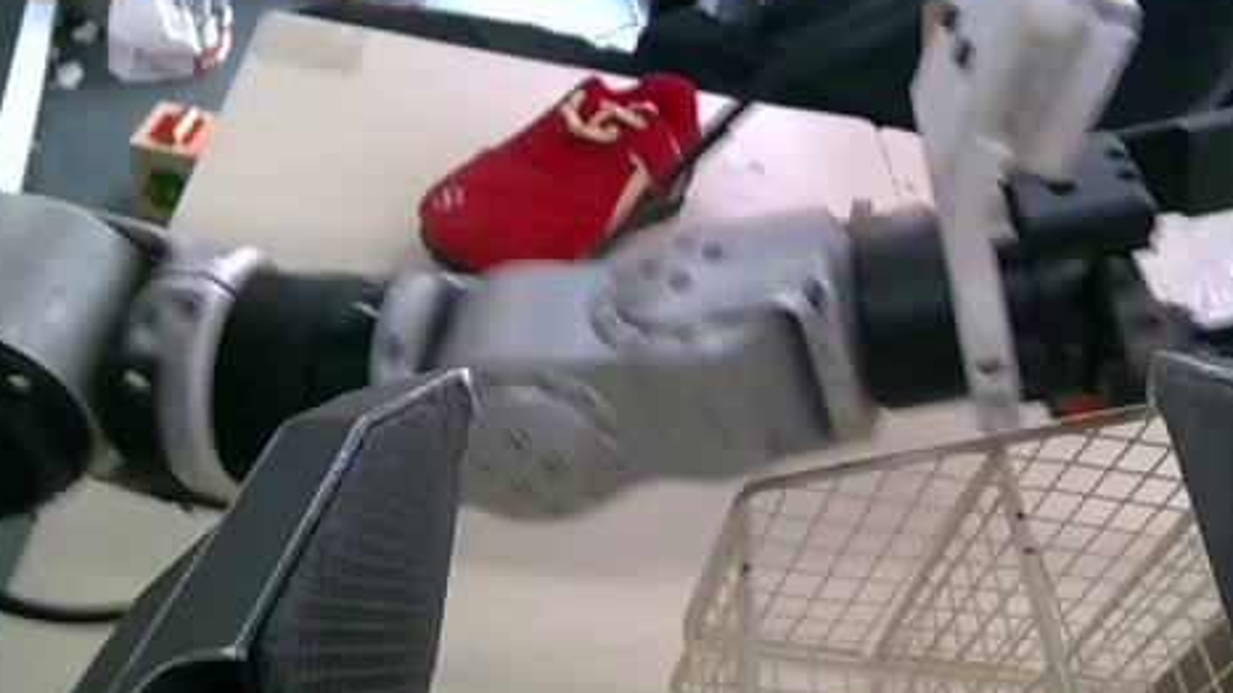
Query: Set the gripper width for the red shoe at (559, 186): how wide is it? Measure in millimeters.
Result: approx. 68 millimeters
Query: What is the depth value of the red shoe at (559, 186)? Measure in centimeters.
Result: approx. 49.7 centimeters
